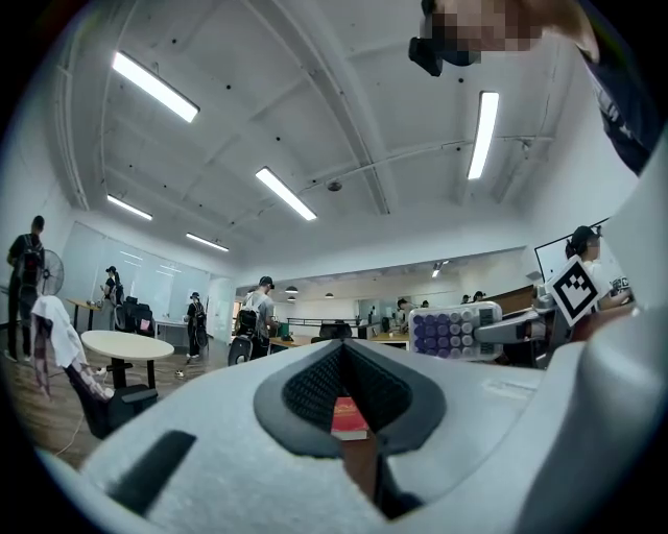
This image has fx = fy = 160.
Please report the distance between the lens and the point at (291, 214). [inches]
I'd say 151.5 inches.

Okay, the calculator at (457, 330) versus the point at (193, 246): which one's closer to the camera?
Should be the calculator at (457, 330).

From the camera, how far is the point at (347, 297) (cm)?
Looks like 566.3 centimeters.

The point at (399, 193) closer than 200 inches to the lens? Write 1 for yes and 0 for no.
1

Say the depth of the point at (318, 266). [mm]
Close to 3784 millimeters.

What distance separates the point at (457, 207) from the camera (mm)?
2648 millimeters or so.

